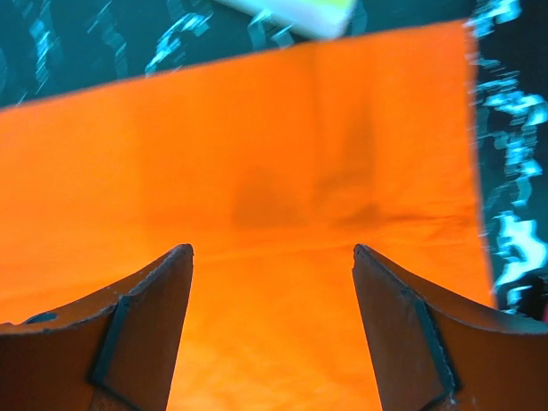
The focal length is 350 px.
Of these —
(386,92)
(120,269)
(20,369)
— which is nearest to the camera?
(20,369)

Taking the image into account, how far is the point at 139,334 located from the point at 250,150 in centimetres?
12.5

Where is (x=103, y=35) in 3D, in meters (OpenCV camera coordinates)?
(-0.094, -0.093, 0.190)

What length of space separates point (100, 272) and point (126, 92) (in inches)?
4.24

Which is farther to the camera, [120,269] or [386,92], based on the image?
[120,269]

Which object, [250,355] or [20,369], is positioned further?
[250,355]

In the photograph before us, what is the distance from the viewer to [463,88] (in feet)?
0.613

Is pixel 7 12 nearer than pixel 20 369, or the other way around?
pixel 20 369

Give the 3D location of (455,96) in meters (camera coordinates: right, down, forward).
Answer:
(0.098, -0.059, 0.188)

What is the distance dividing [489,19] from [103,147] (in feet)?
0.726

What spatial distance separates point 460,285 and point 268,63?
168mm

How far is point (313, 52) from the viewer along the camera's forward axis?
0.187 meters

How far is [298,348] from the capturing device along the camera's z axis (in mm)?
214

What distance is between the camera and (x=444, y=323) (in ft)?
0.233

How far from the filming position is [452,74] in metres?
0.186

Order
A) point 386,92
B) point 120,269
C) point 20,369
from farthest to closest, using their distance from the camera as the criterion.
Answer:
point 120,269
point 386,92
point 20,369

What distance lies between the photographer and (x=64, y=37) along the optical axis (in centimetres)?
19.1

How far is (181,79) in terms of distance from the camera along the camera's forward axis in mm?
192

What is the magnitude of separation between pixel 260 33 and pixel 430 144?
0.111 metres

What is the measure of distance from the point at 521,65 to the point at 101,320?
0.736 ft

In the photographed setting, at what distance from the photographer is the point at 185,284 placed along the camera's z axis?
138mm

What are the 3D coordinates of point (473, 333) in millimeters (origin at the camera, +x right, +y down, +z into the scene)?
(35, 22, 60)

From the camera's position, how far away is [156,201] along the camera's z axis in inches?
7.99
